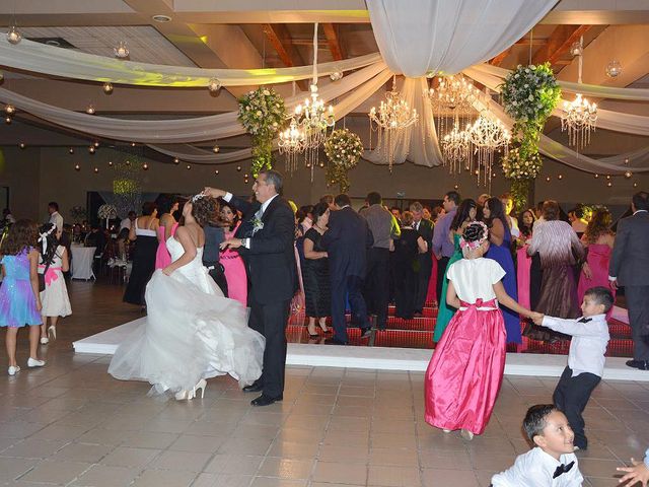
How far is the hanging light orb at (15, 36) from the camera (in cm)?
596.9
